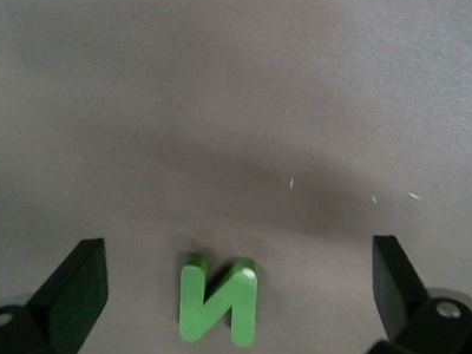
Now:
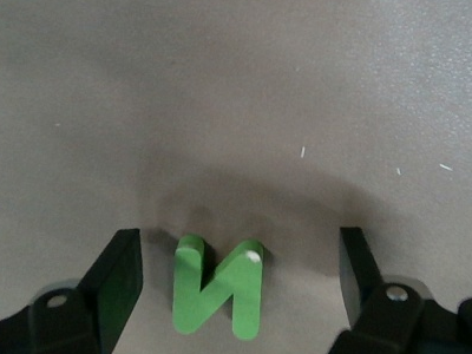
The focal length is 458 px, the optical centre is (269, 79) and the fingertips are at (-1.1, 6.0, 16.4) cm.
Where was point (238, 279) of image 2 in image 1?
[237, 293]
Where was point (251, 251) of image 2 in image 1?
[247, 269]
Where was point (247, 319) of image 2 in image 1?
[244, 328]
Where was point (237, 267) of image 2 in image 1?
[236, 283]
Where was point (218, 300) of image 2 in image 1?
[219, 312]
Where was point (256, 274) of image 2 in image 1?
[252, 289]
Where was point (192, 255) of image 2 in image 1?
[197, 272]
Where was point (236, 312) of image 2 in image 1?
[234, 322]
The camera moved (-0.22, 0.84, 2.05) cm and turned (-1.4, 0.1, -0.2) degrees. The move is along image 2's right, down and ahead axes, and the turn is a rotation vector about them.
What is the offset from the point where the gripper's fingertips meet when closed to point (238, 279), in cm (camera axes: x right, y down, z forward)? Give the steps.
Match in image 1: (237, 293)
Lens distortion: small
Corrected for the turn = (237, 293) rotated by (1.4, -0.1, 0.2) degrees = (236, 279)
Shift in x = 236 - 238 = -2 px, too small to triangulate
Estimated depth ≈ 14.9 cm
Right of the camera = (x - centre x) * depth / focal length = (238 - 269) * 14.9 / 458 = -1.0 cm
Down from the camera = (y - centre y) * depth / focal length = (279 - 79) * 14.9 / 458 = 6.5 cm
From the fingertips = (right, down, depth) - fingertips = (-1.0, 6.5, 14.9) - (-1.1, 6.0, 16.4) = (0.1, 0.5, -1.5) cm
Between the fingers? yes
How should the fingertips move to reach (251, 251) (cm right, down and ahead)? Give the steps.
Match in image 1: (247, 269)
Lens distortion: small
Corrected for the turn = (247, 269) rotated by (1.4, -0.1, 0.2) degrees = (246, 256)
Shift in x = 246 - 251 = -5 px, too small to triangulate
Estimated depth ≈ 14.9 cm
Right of the camera = (x - centre x) * depth / focal length = (251 - 269) * 14.9 / 458 = -0.6 cm
Down from the camera = (y - centre y) * depth / focal length = (251 - 79) * 14.9 / 458 = 5.6 cm
From the fingertips = (right, down, depth) - fingertips = (-0.6, 5.6, 14.9) - (-1.1, 6.0, 16.4) = (0.5, -0.4, -1.5) cm
Between the fingers? yes
